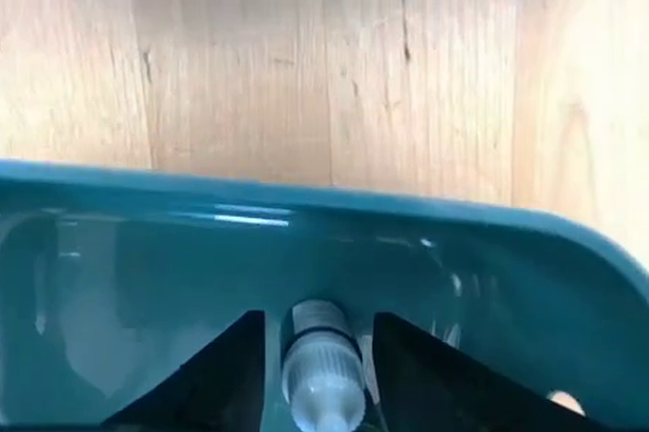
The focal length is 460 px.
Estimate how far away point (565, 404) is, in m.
0.087
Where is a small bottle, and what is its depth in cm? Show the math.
Position in the image: (321, 361)
Edge pixels: (283, 372), (363, 372)
Size in pixels = 363 − 283 = 80 px
Real size ≈ 1.7 cm
Depth = focal length × real size / size in pixels = 460 × 1.7 / 80 = 9.8 cm
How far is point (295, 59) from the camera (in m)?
0.116
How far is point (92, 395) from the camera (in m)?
0.135
